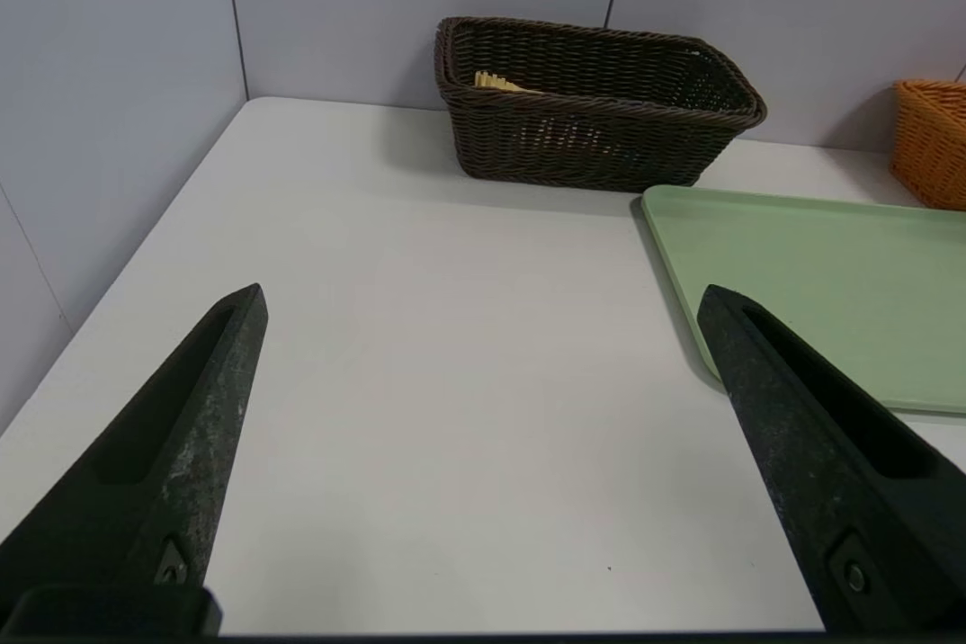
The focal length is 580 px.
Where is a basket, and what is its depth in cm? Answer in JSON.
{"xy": [658, 128], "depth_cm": 49.8}
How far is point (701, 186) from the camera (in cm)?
59.0
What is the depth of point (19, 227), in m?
0.347
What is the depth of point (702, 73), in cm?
61.3
